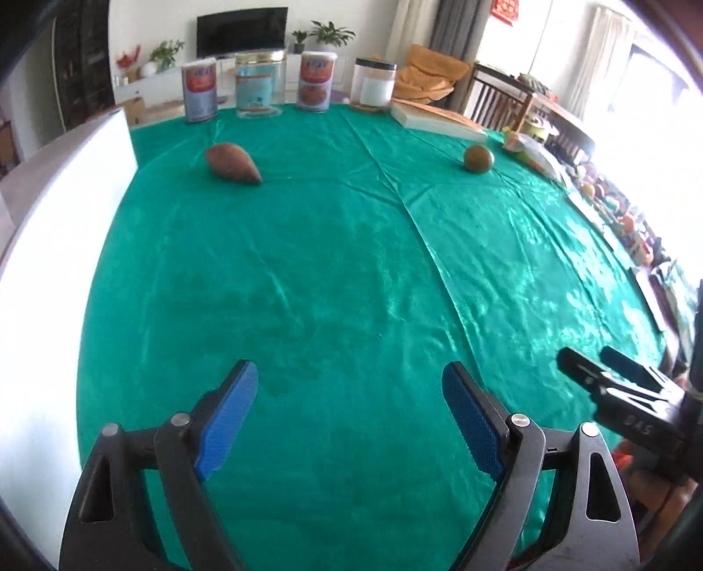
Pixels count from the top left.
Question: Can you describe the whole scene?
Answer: A large green cloth covers a surface in a bright living room, with a brown pointed item, a round brownish item and several cans and jars toward its far side. Two dark gripper fingers with blue pads reach in from the bottom, and part of another dark gripper shows at the right. Behind the surface are a television, potted plants, an orange-brown chair and curtains.

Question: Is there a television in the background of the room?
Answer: Yes, there is.

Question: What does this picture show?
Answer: A gripper with blue-padded fingers is held over a green-covered surface with a brown pointed item, a round brownish item and a row of containers on it.

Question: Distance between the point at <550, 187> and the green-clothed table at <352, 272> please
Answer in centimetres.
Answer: 53.7

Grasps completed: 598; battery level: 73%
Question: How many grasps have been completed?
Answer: 598 grasps

